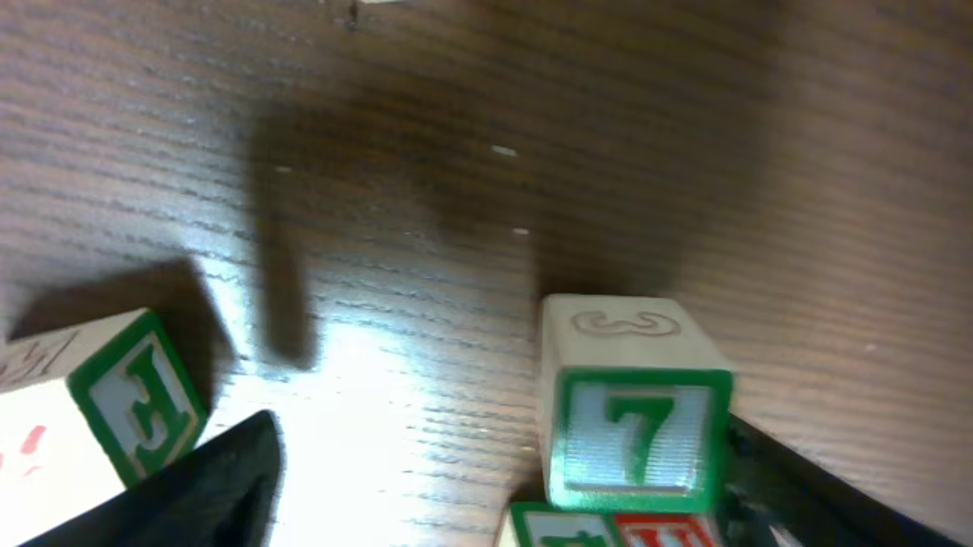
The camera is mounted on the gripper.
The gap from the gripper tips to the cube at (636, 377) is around 3.3 cm.
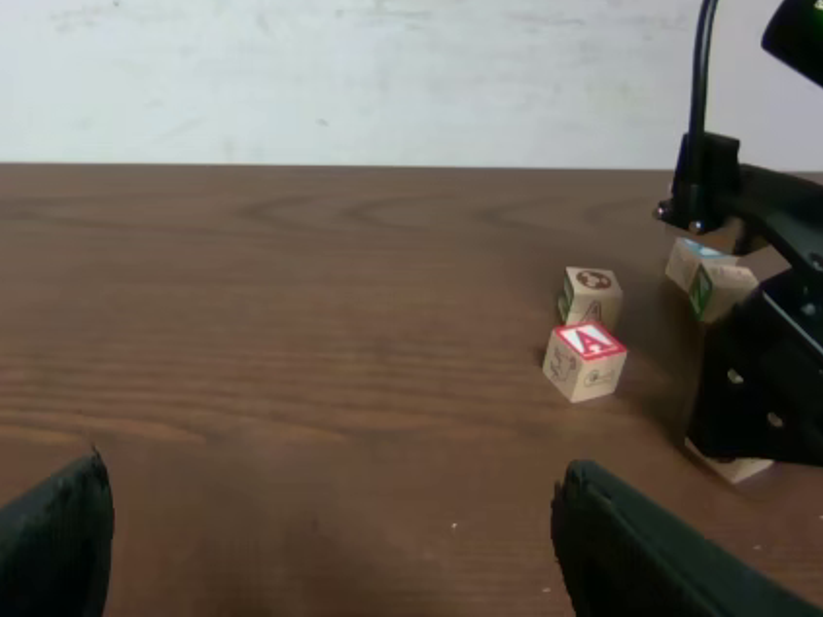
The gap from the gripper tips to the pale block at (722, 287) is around 38.4 cm.
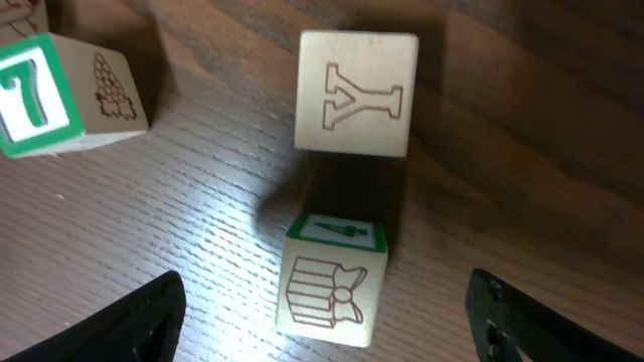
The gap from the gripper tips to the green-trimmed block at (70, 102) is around 9.1 cm.
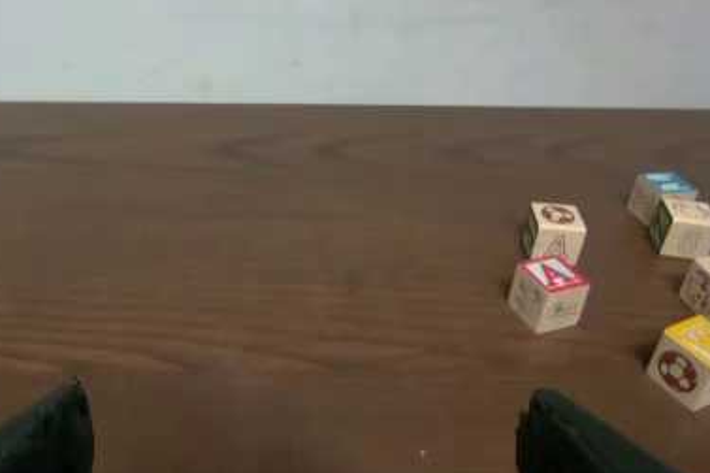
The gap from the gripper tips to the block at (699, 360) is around 27.7 cm.
